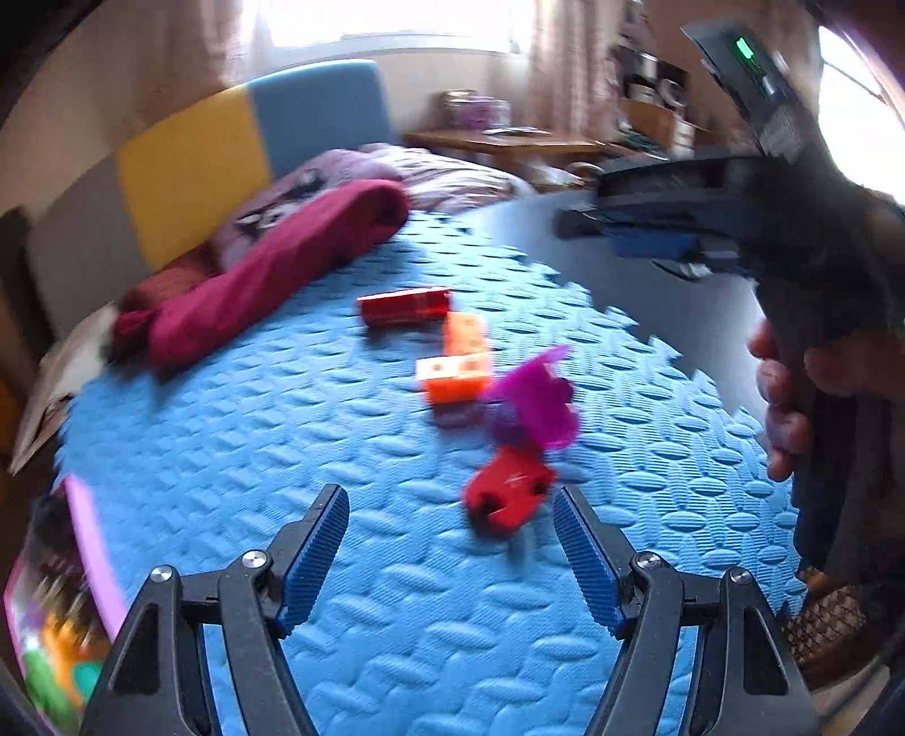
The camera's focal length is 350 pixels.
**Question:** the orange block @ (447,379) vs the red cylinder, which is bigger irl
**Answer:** It'd be the red cylinder.

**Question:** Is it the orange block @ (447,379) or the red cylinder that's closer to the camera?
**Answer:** The nearer one is the orange block.

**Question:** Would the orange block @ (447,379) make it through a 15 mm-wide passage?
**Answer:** no

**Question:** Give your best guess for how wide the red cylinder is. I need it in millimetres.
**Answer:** roughly 25 mm

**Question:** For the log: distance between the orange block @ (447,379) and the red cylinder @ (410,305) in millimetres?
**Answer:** Somewhere around 77 mm.

